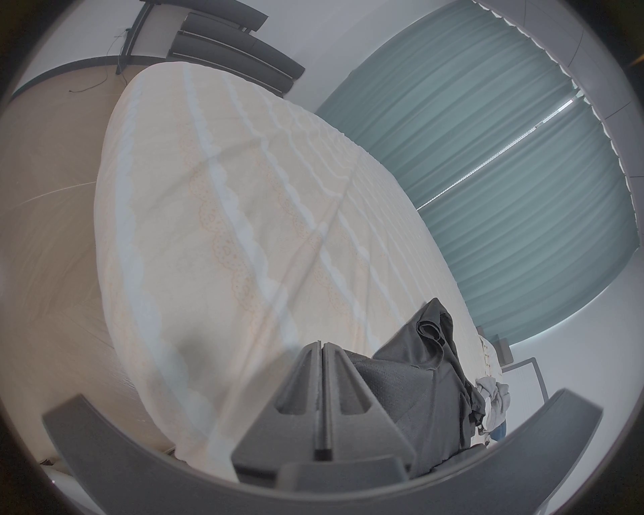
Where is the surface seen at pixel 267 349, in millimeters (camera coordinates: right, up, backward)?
(-31, -54, -92)

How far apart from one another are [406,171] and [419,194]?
0.244 meters

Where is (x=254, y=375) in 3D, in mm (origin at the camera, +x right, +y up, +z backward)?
(-36, -65, -80)

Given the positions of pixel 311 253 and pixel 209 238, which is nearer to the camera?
pixel 209 238

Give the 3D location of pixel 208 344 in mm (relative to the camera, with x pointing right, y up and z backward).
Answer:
(-57, -45, -73)

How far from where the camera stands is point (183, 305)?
7.3 cm

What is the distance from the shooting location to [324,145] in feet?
1.116

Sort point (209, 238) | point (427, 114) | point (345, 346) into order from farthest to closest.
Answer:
point (427, 114), point (345, 346), point (209, 238)

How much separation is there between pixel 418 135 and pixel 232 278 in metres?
1.834

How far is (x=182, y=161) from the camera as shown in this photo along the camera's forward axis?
4.00 inches

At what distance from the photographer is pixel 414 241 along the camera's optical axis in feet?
1.636

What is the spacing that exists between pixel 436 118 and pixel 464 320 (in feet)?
5.281

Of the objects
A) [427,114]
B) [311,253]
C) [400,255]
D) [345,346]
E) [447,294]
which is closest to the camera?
[345,346]

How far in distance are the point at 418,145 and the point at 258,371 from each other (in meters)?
1.829

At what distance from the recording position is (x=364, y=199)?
1.104ft

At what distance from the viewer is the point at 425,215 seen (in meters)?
1.393

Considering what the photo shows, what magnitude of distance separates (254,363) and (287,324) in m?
0.033

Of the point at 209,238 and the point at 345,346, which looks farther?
the point at 345,346

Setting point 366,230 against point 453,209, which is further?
point 453,209

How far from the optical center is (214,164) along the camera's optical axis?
0.399 ft

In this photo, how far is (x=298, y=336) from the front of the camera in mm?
110

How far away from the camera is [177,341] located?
0.064m

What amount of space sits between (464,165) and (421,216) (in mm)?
589
